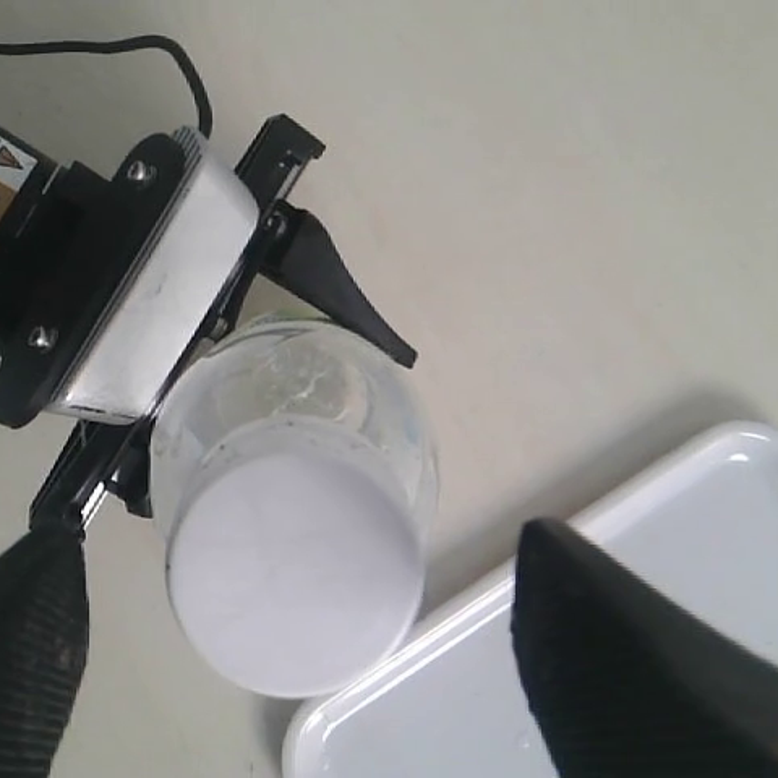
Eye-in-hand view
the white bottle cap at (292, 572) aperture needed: 3.5 centimetres.
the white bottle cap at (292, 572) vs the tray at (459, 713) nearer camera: The white bottle cap.
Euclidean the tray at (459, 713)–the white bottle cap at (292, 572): 25.8 centimetres.
